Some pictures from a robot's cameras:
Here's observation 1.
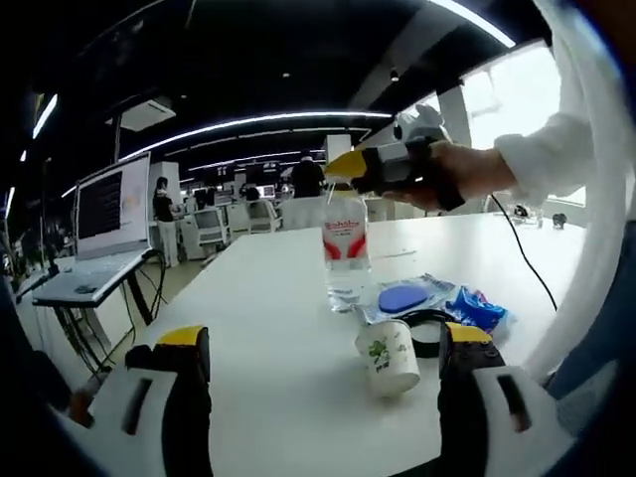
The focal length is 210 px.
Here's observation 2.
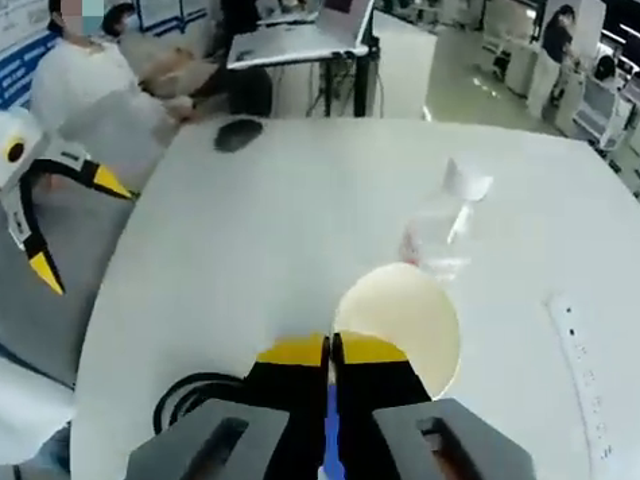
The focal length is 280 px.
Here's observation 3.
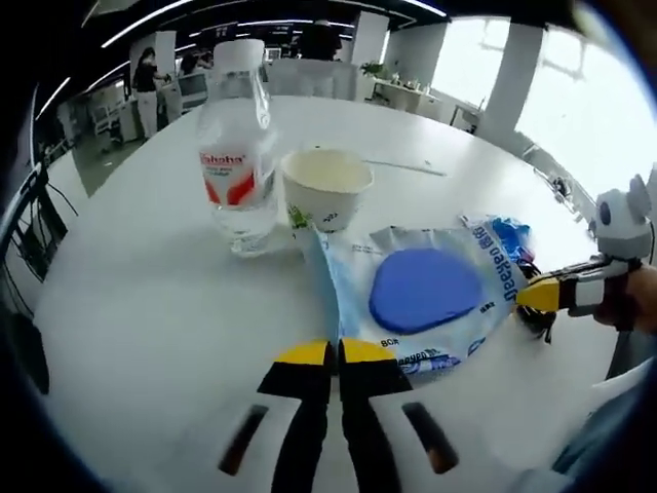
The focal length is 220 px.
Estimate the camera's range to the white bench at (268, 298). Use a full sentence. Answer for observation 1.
Along the camera's viewing axis, the white bench at (268, 298) is 0.452 meters out.
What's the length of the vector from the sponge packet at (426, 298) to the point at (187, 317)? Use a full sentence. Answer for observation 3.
Measured point to point, the sponge packet at (426, 298) and the point at (187, 317) are 0.193 meters apart.
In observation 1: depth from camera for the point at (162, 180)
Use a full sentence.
From where the picture was taken, the point at (162, 180) is about 2.811 meters away.
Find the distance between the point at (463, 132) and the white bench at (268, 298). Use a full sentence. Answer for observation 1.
In the real scene, the point at (463, 132) and the white bench at (268, 298) are separated by 3.336 meters, point to point.
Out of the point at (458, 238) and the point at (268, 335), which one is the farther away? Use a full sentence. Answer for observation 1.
Between the point at (268, 335) and the point at (458, 238), the one that lies farther from the camera is the point at (458, 238).
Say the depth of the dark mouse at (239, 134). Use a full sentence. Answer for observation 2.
The z-distance from the camera to the dark mouse at (239, 134) is 0.478 meters.
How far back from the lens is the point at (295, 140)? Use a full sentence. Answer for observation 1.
The distance from the camera to the point at (295, 140) comes out to 5.568 meters.
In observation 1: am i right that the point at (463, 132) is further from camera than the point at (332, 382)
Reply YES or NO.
YES
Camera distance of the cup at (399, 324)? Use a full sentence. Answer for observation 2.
The cup at (399, 324) has a depth from the camera of 0.136 meters.
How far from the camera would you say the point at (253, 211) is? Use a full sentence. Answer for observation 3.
The camera sees the point at (253, 211) at a depth of 0.155 meters.
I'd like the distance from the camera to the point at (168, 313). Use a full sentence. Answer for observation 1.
The range from the camera to the point at (168, 313) is 0.367 meters.
